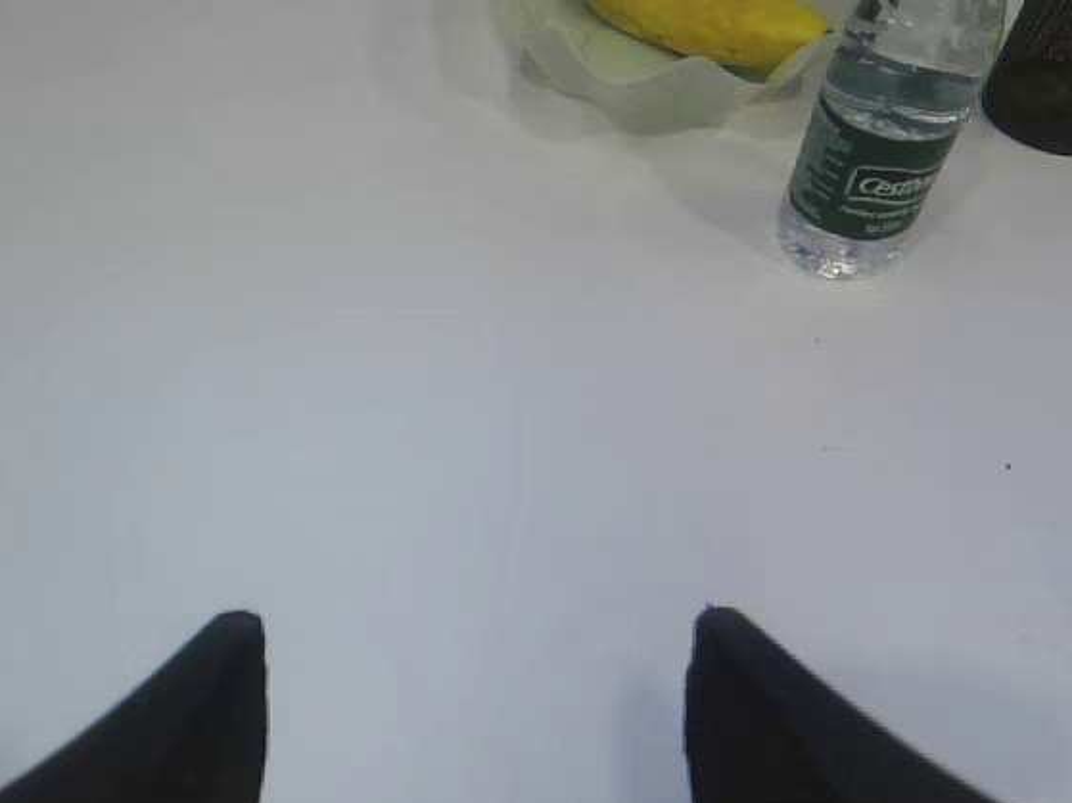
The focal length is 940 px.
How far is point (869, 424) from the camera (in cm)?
40.9
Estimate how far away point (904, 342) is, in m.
0.435
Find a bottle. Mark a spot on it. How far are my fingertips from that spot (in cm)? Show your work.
Where the fingertips would meet: at (476, 677), depth ≈ 12.0 cm
Bottle: at (881, 137), depth ≈ 39.1 cm
Forward = object depth − fingertip depth = 39.1 − 12.0 = 27.1 cm
Right of the fingertips ≈ 17.1 cm
Down from the fingertips ≈ -15.2 cm
Distance = √(forward² + right² + down²) = √(27.1² + 17.1² + (-15.2)²) = 35.5 cm
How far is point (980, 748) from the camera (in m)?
0.328
